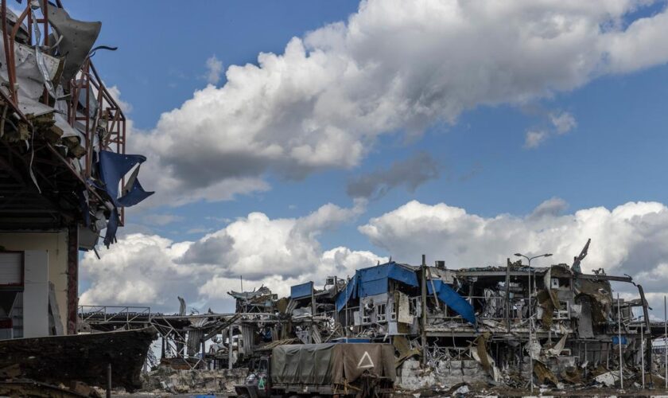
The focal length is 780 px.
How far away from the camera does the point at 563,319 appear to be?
4978 centimetres

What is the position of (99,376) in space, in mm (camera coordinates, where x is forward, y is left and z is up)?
(22844, 6846, -5155)

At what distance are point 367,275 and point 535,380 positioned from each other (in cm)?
1253

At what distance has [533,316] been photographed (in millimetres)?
49156

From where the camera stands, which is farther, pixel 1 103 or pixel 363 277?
pixel 363 277

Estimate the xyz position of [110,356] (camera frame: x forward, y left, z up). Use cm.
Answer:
(2255, 641, -452)

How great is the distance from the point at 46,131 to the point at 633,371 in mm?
43847

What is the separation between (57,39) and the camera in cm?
2227

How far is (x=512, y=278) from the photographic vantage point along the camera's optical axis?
51.2 metres

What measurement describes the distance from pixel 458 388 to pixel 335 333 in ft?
35.6

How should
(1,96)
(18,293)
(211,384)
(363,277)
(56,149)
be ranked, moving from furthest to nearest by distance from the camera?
(363,277) > (211,384) > (18,293) > (56,149) > (1,96)

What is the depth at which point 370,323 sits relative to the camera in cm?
5128

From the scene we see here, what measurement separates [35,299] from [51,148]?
7350 millimetres

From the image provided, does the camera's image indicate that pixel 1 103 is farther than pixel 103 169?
No

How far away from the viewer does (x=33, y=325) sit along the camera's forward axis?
23.9 meters

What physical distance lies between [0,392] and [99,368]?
4.04 m

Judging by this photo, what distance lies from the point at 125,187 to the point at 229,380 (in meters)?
21.7

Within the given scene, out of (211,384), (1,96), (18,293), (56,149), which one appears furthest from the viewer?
(211,384)

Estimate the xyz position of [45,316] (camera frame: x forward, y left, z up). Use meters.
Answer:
(24.03, 8.84, -3.60)

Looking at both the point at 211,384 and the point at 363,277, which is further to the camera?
the point at 363,277

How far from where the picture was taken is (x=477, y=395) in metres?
40.4

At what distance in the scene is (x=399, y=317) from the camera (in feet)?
158

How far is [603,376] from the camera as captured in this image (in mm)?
47688
